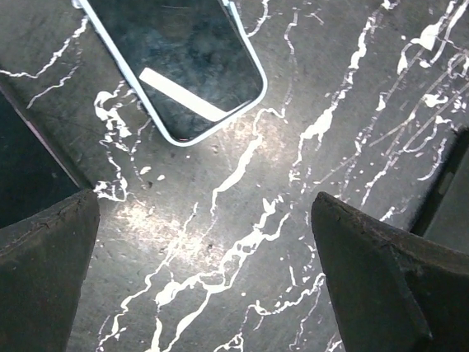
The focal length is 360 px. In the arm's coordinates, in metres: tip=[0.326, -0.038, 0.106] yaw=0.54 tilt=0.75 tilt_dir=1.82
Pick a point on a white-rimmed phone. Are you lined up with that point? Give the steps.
White-rimmed phone: pixel (167, 38)
Going straight down, the gripper lands at: (170, 162)
Error right in the image ≈ -0.002 m
Error up in the image ≈ 0.076 m
Image right, in the arm's axes = (cos(yaw), sin(yaw)) = (cos(0.54), sin(0.54)) = (0.858, 0.514)
Image up, in the arm's axes = (-sin(yaw), cos(yaw)) = (-0.514, 0.858)
Move = error right * image right + error up * image up = -0.002 * (0.858, 0.514) + 0.076 * (-0.514, 0.858) = (-0.041, 0.064) m
Goal = tip + move = (0.326, -0.038) + (-0.041, 0.064) = (0.285, 0.026) m
Length of the move = sqrt((-0.041)^2 + 0.064^2) = 0.076 m
Lined up (within 0.02 m)? 0.076 >= 0.02, so no
